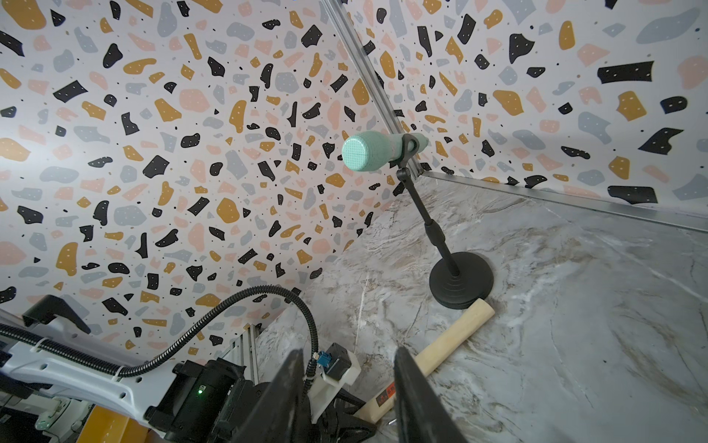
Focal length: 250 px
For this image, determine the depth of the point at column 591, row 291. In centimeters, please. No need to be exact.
35 centimeters
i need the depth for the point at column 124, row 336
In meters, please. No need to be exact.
0.67 meters
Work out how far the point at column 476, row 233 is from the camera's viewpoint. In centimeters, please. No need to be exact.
54 centimeters
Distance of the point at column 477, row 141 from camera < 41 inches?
Yes
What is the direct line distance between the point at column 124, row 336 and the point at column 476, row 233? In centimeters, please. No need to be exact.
93 centimeters
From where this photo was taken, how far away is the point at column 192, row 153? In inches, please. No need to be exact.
25 inches
